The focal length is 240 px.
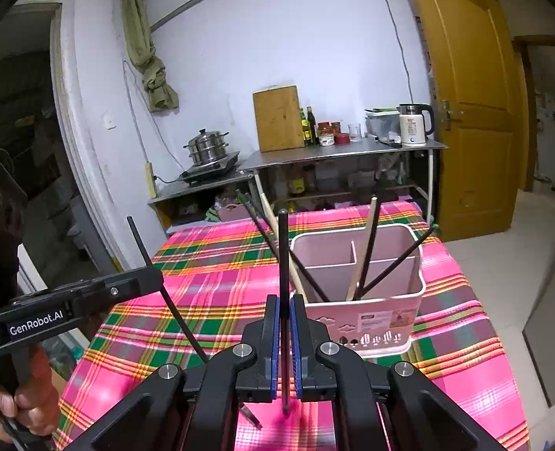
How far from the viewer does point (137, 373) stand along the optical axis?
0.967 ft

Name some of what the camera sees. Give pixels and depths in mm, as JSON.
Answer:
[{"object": "kettle", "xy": [414, 125], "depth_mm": 1033}, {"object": "steel counter", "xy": [345, 153], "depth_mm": 1170}, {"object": "pink plastic holder", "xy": [377, 316], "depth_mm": 227}, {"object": "pot", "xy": [207, 149], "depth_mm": 1389}, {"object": "cutting board", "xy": [277, 118], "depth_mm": 1504}]

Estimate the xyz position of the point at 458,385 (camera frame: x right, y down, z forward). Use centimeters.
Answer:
(21.8, 18.7, 17.5)

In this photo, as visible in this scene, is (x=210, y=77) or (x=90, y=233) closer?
(x=210, y=77)

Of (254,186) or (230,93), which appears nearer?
(254,186)

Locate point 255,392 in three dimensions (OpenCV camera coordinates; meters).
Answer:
(-0.007, 0.050, 0.059)

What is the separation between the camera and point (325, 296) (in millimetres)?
272

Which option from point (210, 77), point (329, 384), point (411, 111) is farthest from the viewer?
point (210, 77)

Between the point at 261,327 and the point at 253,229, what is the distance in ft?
1.883

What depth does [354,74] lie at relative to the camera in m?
1.326

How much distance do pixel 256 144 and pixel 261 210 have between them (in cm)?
57.6

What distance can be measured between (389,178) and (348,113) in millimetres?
522

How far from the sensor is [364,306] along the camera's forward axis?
221 mm

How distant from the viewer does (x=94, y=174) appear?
1.030m

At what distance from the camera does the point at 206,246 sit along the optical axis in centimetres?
63.5

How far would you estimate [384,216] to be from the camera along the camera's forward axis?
1.882 ft

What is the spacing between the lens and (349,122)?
1491mm

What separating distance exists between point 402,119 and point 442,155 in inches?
13.94
